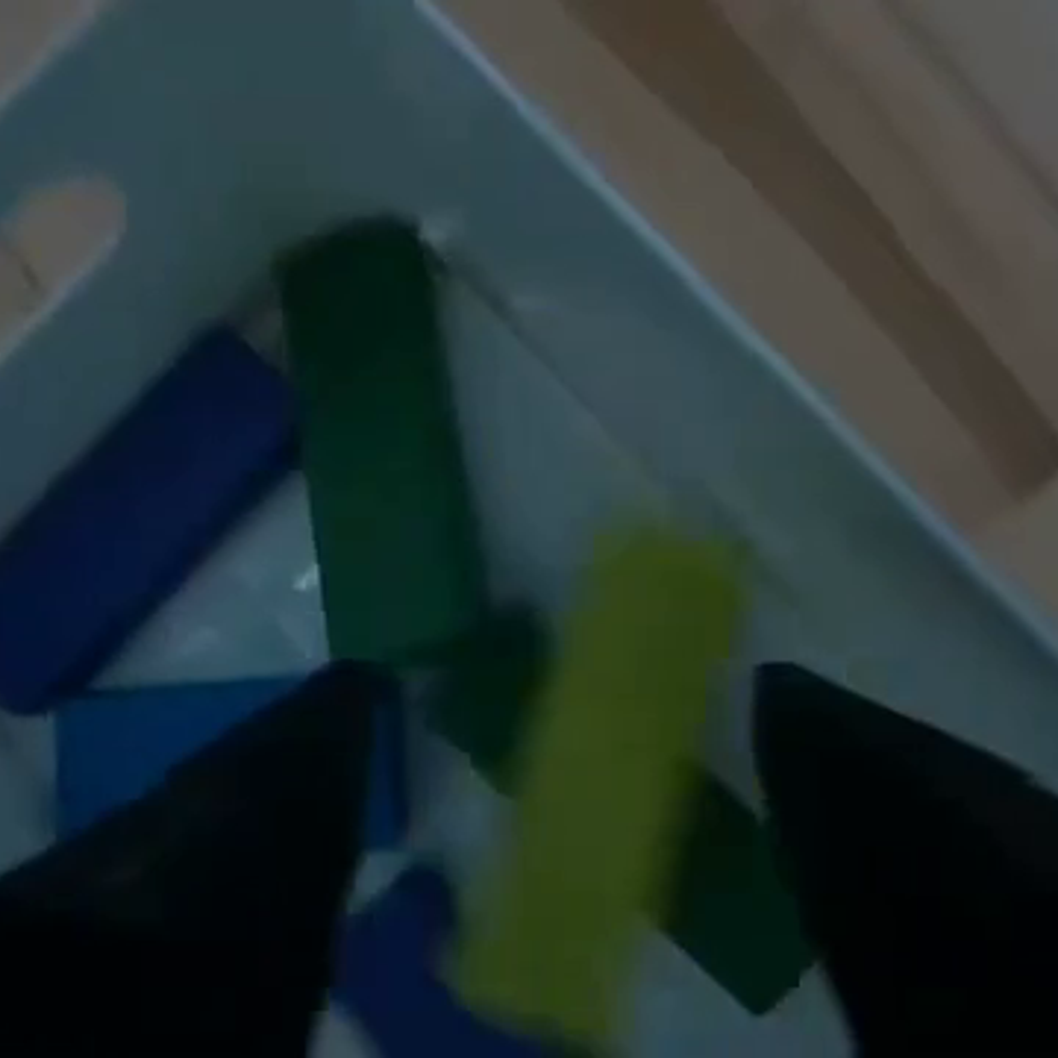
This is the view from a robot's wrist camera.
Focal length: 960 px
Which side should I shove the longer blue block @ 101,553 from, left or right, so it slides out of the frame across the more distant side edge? left
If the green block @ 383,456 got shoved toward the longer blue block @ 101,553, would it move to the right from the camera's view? no
